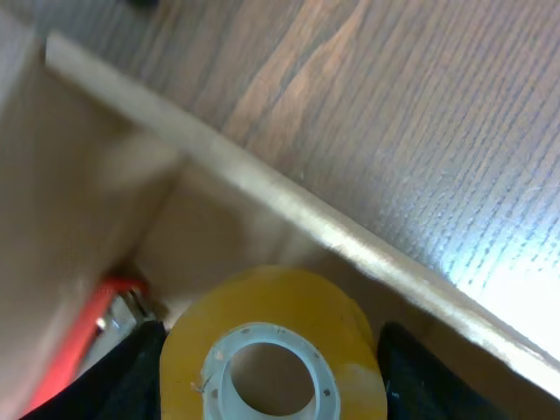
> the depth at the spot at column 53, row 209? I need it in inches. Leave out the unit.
4.5
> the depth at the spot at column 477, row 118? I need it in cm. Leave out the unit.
15.9
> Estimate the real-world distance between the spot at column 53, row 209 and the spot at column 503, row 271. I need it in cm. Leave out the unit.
17.0
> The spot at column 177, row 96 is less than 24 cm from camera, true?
yes
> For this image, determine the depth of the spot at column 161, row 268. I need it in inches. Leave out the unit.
7.0
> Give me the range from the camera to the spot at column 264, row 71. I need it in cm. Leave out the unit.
17.2
